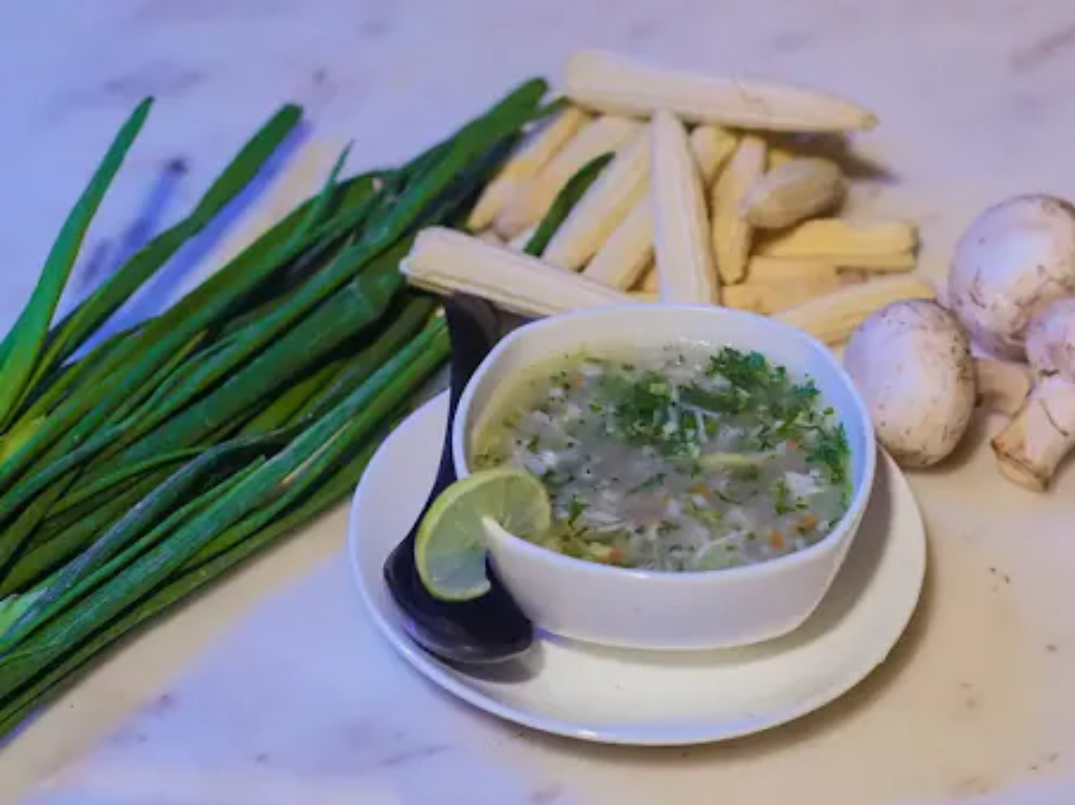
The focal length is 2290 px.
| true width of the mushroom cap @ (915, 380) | 1.4in |
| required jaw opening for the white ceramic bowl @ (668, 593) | 4.2in |
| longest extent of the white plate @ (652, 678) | 5.8in |
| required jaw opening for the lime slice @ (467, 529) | 1.6in |
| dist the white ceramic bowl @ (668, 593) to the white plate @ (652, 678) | 1.5in |
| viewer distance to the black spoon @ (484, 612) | 24.6in |
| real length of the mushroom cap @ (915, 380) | 2.0in |
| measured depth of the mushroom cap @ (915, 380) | 27.8in |
